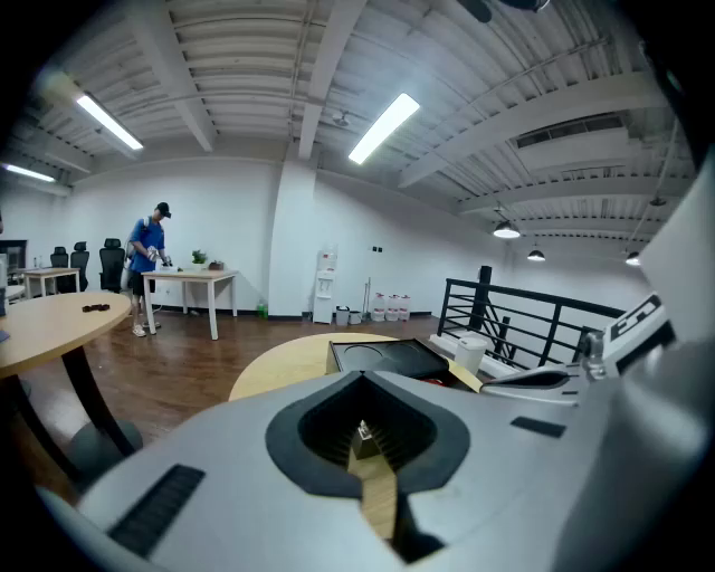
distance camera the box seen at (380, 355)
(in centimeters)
36.5 cm
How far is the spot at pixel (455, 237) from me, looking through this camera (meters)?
3.719 m
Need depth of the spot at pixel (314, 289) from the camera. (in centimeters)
278.5 cm
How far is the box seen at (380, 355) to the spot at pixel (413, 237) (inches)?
133.3 in
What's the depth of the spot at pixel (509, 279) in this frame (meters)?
4.741 m
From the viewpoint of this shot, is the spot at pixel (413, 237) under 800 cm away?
yes
